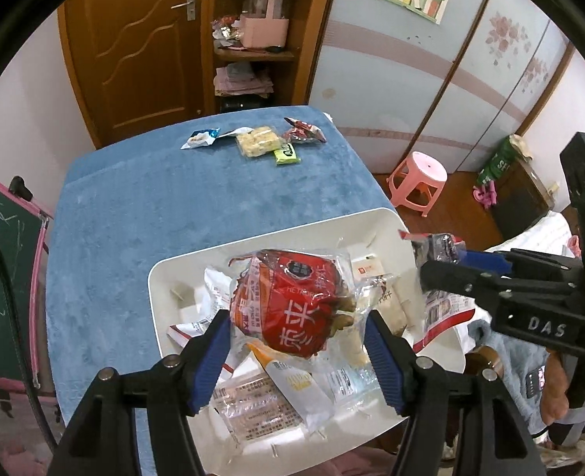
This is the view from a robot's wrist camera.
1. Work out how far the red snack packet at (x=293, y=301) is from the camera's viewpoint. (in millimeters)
Somewhere near 92 mm.
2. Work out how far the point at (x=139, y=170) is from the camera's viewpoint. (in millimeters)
Somewhere near 389 mm.
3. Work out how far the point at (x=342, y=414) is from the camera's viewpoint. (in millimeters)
Somewhere near 237 mm.
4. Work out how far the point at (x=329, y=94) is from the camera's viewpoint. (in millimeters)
Somewhere near 889 mm.
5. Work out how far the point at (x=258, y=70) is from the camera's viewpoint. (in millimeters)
Somewhere near 1058 mm.
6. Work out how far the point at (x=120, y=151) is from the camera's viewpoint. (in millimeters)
Somewhere near 412 mm.
